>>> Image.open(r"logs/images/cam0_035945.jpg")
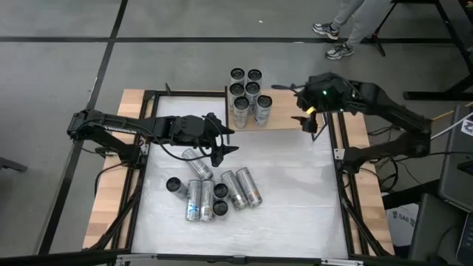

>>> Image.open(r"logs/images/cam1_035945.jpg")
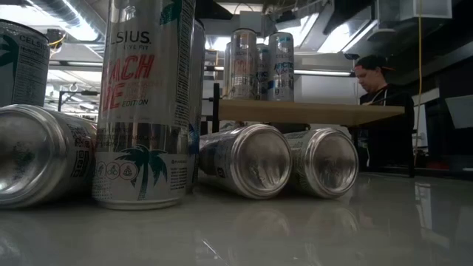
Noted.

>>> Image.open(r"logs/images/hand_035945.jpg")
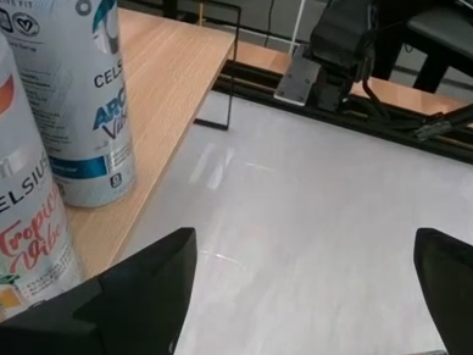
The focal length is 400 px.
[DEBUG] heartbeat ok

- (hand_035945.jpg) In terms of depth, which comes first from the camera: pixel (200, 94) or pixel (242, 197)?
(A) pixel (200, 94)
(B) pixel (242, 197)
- A
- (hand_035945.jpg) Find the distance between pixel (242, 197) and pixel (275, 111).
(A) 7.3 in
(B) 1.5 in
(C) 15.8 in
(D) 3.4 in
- A
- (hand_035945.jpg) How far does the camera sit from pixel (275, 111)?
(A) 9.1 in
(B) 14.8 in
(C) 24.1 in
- C
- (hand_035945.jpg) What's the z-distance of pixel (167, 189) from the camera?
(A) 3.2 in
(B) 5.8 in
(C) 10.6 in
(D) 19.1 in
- D
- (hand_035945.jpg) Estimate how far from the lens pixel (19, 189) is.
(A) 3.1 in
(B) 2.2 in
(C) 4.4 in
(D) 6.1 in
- D
